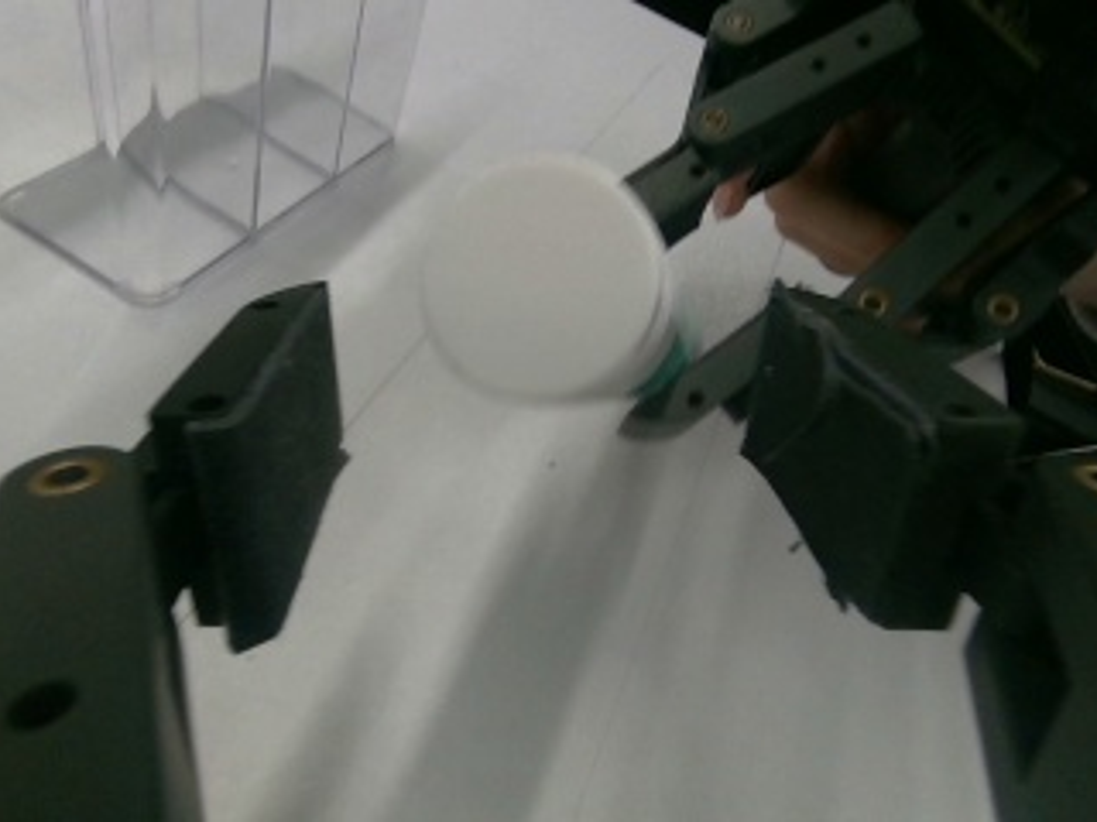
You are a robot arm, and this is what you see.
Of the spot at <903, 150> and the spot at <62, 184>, the spot at <62, 184> is lower.
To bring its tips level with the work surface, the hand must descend 0.086 m.
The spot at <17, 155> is 0.027 m above the work surface.
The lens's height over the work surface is 0.163 m.
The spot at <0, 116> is 0.036 m above the work surface.
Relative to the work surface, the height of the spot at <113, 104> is 0.057 m.
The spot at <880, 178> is 0.091 m above the work surface.
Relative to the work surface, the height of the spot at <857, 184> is 0.088 m.
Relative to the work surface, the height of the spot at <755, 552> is 0.000 m.
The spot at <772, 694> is 0.000 m above the work surface.
